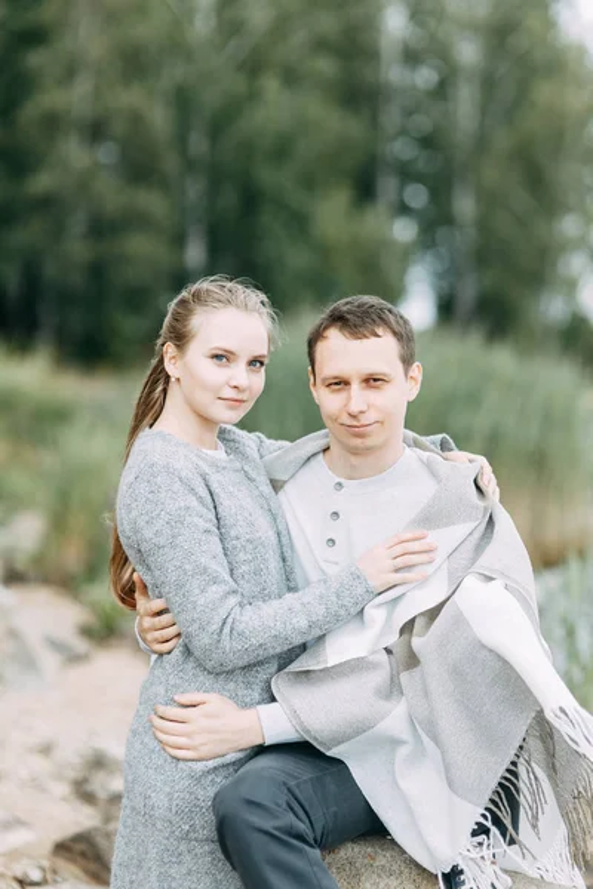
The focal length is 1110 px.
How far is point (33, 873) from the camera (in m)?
2.869
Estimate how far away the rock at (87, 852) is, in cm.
303.7
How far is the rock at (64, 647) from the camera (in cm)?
536.7
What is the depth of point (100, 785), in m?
3.705
